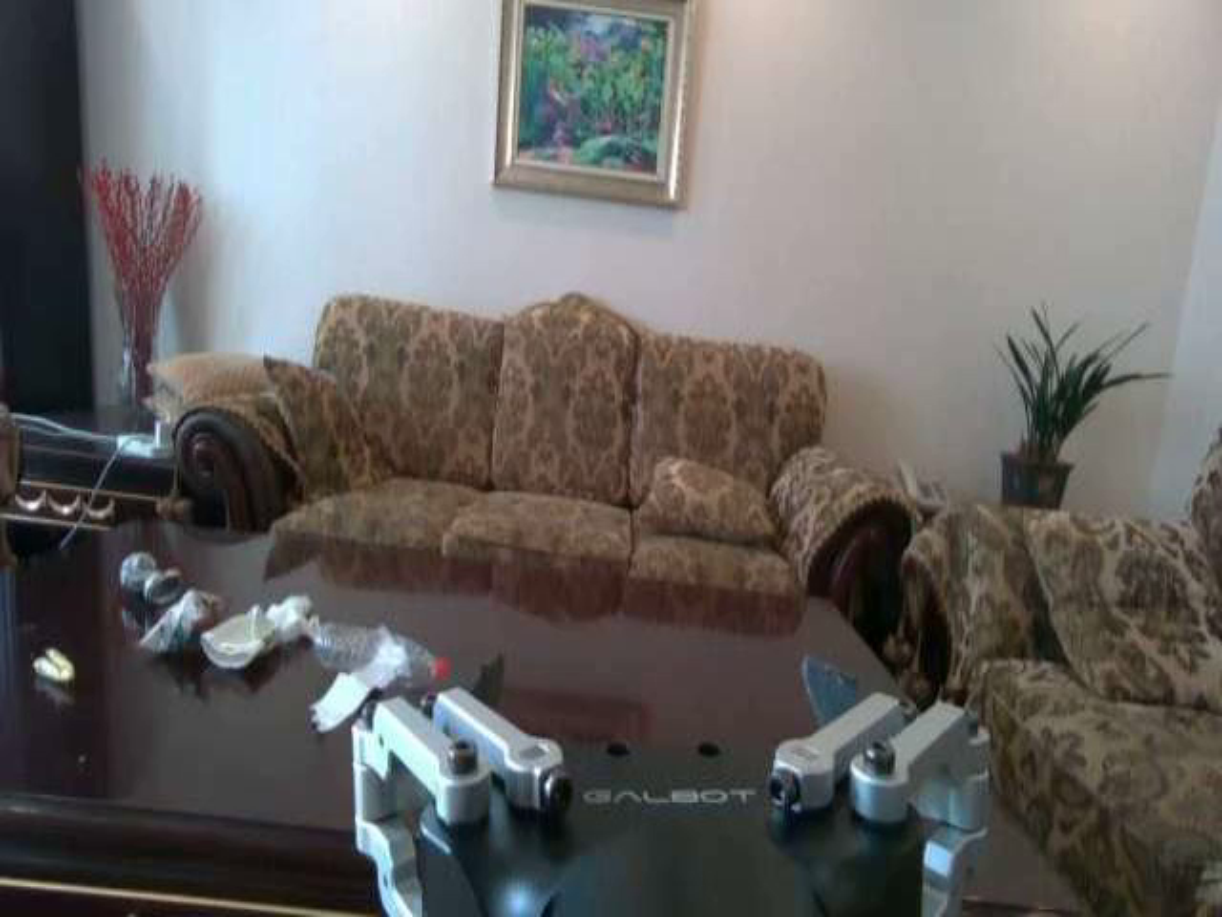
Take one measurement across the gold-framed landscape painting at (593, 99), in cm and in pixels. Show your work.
Real span: about 79.7 cm
Edge pixels: (500, 95), (685, 103)
Apparent span = sqrt((685 - 500)^2 + (103 - 95)^2) = 185 px
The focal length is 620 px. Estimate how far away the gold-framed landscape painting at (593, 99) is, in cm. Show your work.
Depth = focal length * real span / apparent span = 620 * 79.7 / 185 = 267.1 cm
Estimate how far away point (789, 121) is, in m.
2.665
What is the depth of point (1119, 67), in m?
2.605
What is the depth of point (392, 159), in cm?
271.8
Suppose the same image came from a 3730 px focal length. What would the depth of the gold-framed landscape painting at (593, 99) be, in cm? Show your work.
Depth = focal length * real span / apparent span = 3730 * 79.7 / 185 = 1606.9 cm
